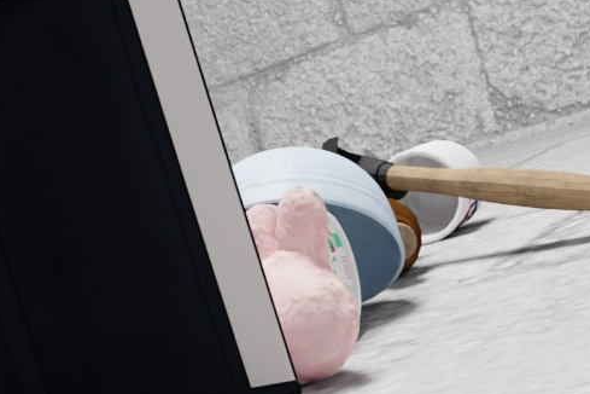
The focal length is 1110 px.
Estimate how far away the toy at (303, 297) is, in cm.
59.9
